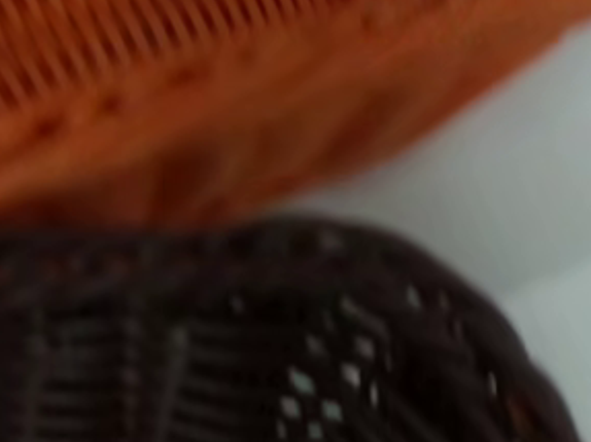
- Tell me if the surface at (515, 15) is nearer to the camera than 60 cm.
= Yes.
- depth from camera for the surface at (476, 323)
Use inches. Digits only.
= 8.6
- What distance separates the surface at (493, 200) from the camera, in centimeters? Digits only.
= 32.4
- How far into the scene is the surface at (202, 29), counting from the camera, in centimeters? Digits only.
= 33.0
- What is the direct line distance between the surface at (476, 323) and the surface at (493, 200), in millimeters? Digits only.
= 110
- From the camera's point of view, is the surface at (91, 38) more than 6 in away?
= Yes.
